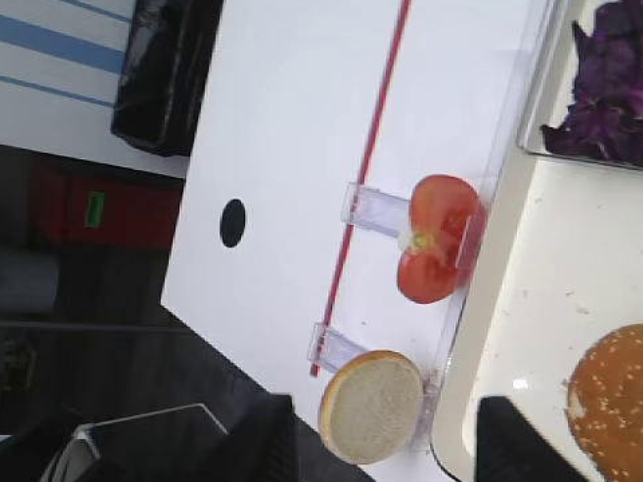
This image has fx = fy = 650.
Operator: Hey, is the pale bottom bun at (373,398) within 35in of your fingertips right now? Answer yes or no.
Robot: Yes
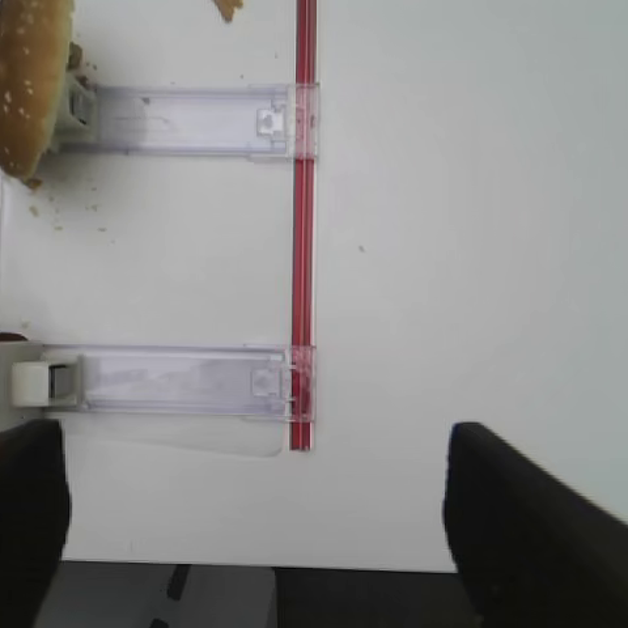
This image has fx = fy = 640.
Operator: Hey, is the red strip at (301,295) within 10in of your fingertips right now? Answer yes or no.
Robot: Yes
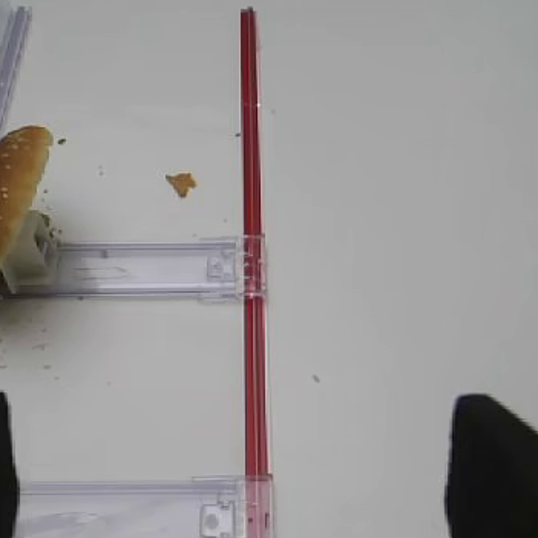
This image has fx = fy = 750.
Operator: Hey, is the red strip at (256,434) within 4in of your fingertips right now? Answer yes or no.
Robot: No
